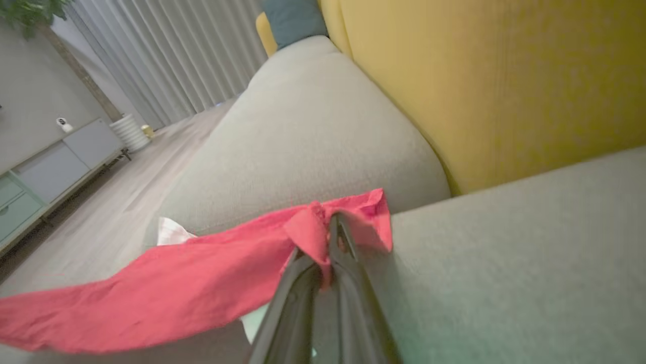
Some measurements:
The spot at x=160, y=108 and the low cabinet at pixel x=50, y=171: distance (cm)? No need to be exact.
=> A string stretched from the spot at x=160, y=108 to the low cabinet at pixel x=50, y=171 would measure 188 cm.
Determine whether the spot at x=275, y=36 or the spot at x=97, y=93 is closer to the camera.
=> Looking at the spot at x=275, y=36 and the spot at x=97, y=93, the camera sits closer to the spot at x=275, y=36.
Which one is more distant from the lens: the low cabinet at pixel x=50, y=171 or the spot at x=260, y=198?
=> Out of the low cabinet at pixel x=50, y=171 and the spot at x=260, y=198, the one further from the camera is the low cabinet at pixel x=50, y=171.
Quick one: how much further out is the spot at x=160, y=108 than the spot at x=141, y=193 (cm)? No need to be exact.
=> Subtracting the depth of the spot at x=141, y=193 from that of the spot at x=160, y=108 gives 168 cm.
